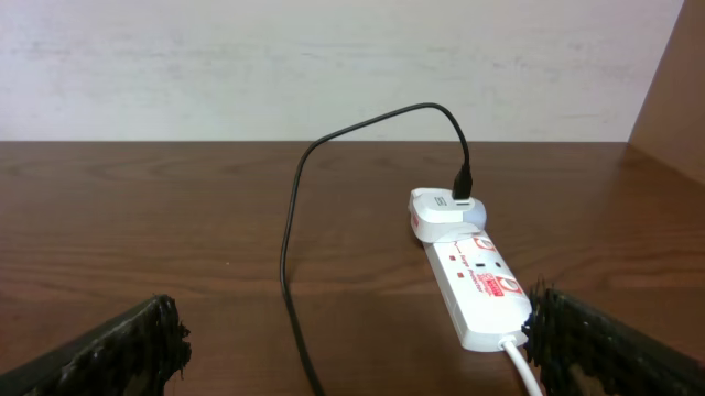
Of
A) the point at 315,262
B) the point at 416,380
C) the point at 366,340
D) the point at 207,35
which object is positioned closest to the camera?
the point at 416,380

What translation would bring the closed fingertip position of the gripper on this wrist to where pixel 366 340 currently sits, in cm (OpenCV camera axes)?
(1.4, 7.8, 18.5)

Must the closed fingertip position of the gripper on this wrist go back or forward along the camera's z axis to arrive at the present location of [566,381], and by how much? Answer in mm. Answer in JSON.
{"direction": "back", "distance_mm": 17}

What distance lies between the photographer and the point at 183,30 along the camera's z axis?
1.700ft

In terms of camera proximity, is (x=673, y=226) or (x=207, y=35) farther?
(x=207, y=35)

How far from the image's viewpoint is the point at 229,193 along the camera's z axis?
0.463m

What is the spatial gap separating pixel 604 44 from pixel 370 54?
1.202ft

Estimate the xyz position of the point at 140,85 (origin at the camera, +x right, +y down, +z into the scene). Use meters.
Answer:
(-0.327, -0.174, 0.556)

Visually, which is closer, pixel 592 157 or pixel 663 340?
pixel 663 340

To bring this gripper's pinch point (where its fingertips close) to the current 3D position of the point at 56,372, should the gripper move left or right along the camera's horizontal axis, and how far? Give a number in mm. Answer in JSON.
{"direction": "left", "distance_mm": 50}

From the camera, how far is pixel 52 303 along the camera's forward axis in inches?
12.02

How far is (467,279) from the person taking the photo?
12.06 inches

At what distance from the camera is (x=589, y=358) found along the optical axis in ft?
0.225

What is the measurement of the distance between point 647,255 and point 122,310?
51.9 centimetres

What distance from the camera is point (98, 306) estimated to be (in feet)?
0.992

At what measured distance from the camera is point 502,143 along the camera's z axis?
62.7 cm

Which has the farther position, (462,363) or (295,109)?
(295,109)

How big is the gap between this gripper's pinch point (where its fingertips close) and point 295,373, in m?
0.189

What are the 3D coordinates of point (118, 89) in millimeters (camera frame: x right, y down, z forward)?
(-363, -168, 557)

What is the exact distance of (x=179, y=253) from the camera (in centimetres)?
36.1

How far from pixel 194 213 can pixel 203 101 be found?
0.235m

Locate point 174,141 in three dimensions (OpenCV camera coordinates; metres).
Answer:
(-0.297, -0.093, 0.605)

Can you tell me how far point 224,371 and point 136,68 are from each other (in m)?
0.492

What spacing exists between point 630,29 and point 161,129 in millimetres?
761

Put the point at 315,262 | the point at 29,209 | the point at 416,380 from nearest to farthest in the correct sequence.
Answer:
the point at 416,380 < the point at 315,262 < the point at 29,209

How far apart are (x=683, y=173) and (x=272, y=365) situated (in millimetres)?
661

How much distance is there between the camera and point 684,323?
30.5 centimetres
